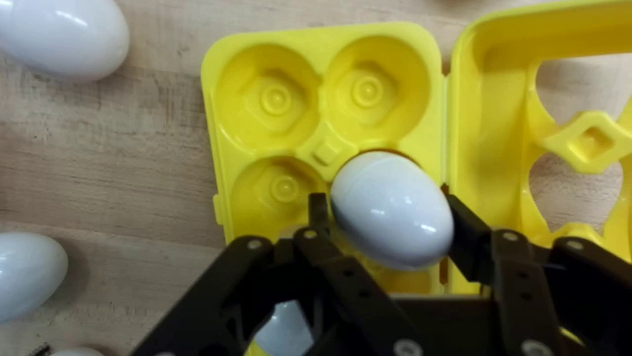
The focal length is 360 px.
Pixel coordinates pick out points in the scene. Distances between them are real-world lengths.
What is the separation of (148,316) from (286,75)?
6.50 inches

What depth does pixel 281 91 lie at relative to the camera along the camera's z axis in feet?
0.584

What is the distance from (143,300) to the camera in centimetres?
21.7

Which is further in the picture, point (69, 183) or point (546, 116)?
point (69, 183)

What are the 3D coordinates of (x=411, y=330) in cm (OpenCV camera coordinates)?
(1.9, 3.1, 7.4)

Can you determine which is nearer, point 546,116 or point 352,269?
point 352,269

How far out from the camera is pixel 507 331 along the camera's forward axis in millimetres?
75

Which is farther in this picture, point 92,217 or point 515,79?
point 92,217

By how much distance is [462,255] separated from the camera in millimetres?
139

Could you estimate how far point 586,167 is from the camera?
5.58 inches

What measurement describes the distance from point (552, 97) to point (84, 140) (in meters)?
0.245

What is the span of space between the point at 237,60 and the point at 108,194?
0.110m

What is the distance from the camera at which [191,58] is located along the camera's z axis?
0.593 feet

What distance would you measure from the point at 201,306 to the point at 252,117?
0.343 ft

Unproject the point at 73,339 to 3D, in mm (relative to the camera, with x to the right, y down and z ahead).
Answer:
(-151, 99, 224)

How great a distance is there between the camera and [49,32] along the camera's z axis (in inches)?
5.46

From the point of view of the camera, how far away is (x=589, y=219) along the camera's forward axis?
0.205 m

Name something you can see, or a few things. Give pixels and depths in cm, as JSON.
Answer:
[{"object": "egg holder", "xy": [321, 50], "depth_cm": 15.3}]
